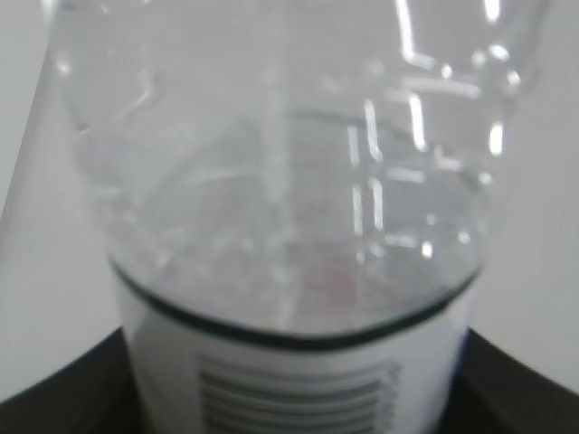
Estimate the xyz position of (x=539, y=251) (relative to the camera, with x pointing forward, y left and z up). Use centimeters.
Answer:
(31.0, -17.2, -3.5)

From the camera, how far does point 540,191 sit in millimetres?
328

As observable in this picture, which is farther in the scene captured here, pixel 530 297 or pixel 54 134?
pixel 54 134

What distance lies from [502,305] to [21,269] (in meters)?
0.374

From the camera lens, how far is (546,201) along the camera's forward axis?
0.323 metres

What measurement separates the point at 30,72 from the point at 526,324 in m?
0.477

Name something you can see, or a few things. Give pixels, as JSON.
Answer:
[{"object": "bottle", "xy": [289, 225]}]

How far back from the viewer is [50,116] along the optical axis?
42.3 cm

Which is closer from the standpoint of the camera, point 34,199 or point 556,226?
point 556,226

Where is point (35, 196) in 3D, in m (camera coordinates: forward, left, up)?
(0.396, 0.226, 0.004)

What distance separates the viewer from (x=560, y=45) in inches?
15.14

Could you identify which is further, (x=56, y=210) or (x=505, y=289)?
(x=56, y=210)

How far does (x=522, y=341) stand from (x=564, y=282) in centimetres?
5.1

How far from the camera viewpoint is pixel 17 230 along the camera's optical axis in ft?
1.264

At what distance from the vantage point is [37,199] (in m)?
0.395

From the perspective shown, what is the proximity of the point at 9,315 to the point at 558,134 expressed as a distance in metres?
0.458

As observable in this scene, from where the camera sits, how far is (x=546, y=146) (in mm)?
342

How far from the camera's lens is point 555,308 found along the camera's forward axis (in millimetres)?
289
